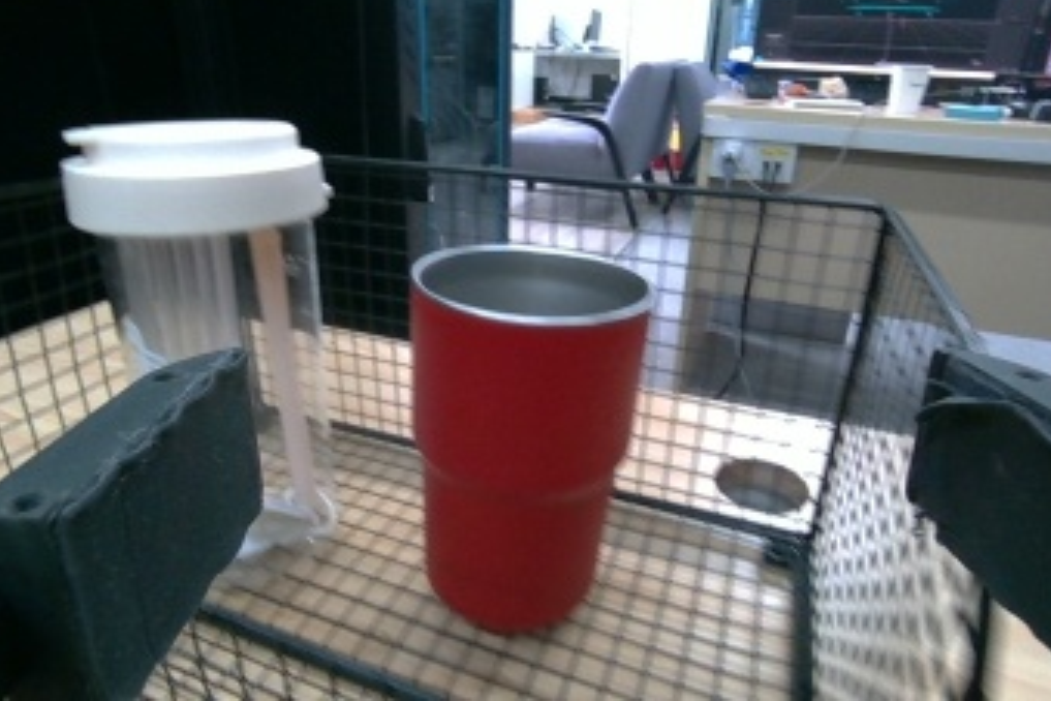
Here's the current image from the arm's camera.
[request] Suppose someone insists the small dark round disc at pixel 761,485 is not farther from the camera than the white lid at pixel 199,190. Are they wrong or right?
[reply] Wrong.
[request] Using a depth slice that isolates whichever of the white lid at pixel 199,190 and the small dark round disc at pixel 761,485 is nearer, would the slice exclude the small dark round disc at pixel 761,485?
[reply] Yes.
[request] Sliding the small dark round disc at pixel 761,485 toward the white lid at pixel 199,190? Push it left or right, as the camera sees it?
[reply] Left.
[request] For someone facing the camera, would it be right to tell them the small dark round disc at pixel 761,485 is on their left compared to the red metal cup at pixel 528,423?
[reply] Yes.
[request] A curtain is lowered over the photo from its top edge. Which of the red metal cup at pixel 528,423 or the white lid at pixel 199,190 gets covered first?
[reply] The white lid.
[request] Counting sideways only, which of the white lid at pixel 199,190 or the red metal cup at pixel 528,423 sits farther from the right side of the frame?
[reply] The white lid.
